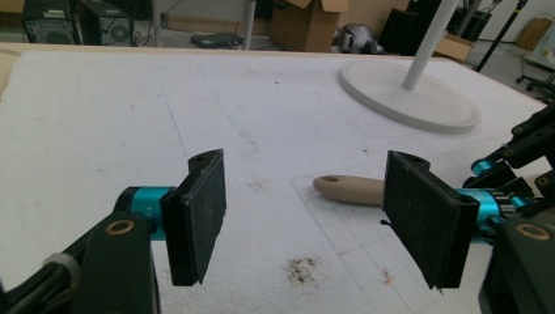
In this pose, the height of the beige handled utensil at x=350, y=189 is 2.0cm.
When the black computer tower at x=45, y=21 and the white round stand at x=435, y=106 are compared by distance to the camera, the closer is the white round stand.
